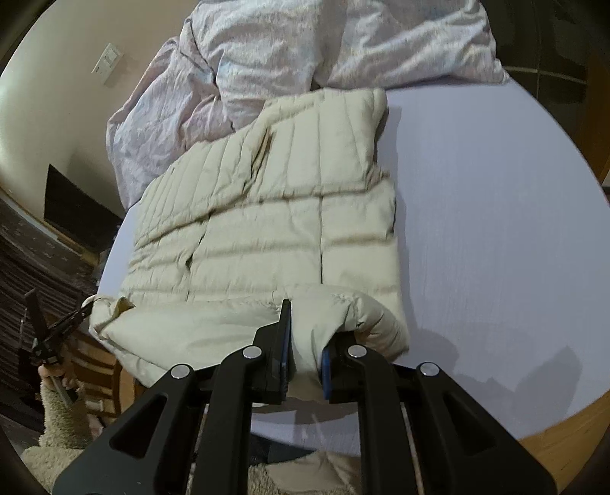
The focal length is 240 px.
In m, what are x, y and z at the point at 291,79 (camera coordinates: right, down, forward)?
(-0.024, -0.318, 0.364)

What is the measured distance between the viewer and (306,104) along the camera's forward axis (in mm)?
355

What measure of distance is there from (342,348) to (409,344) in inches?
4.12

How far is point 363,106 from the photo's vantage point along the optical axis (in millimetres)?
253

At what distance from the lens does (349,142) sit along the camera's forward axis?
0.236m

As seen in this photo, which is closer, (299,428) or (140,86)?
(299,428)

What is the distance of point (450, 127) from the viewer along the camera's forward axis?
9.35 inches

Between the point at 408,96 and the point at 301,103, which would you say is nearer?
the point at 408,96

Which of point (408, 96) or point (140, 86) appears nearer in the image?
point (408, 96)

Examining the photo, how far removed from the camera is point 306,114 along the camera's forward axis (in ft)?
1.033

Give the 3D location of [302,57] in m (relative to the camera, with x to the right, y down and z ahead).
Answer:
(-0.003, -0.337, 0.319)

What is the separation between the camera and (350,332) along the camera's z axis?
0.310 feet

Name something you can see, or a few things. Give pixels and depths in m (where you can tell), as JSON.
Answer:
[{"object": "cream quilted puffer jacket", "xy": [267, 221], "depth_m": 0.252}, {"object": "wooden chair", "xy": [103, 366]}, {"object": "crumpled pale pink duvet", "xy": [305, 46], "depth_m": 0.296}]

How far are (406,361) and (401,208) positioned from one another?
14.4 centimetres

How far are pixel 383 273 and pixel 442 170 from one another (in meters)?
0.145

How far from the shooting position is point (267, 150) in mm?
319

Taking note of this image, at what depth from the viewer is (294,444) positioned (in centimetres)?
15.2

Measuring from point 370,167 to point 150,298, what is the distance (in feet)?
1.129
